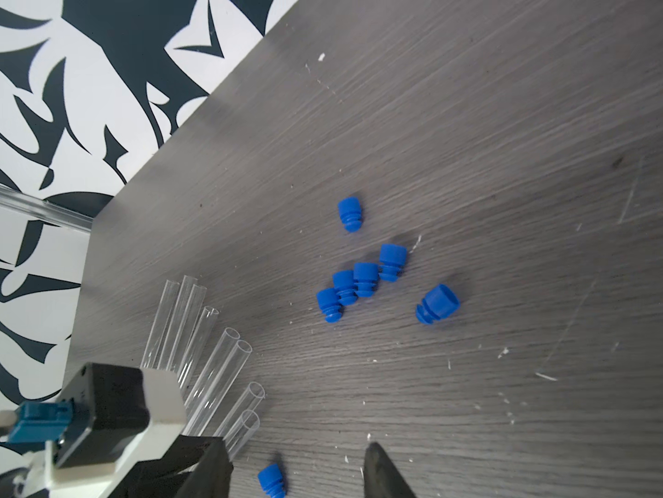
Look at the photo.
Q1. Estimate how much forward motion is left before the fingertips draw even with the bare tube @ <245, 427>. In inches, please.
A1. roughly 4.6 in

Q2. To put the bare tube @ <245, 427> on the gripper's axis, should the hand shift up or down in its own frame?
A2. down

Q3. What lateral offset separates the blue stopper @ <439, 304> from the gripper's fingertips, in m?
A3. 0.068 m to the right

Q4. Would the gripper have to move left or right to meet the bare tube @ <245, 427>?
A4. left

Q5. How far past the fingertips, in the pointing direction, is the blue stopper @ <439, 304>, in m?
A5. roughly 0.076 m

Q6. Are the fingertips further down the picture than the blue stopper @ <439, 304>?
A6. yes

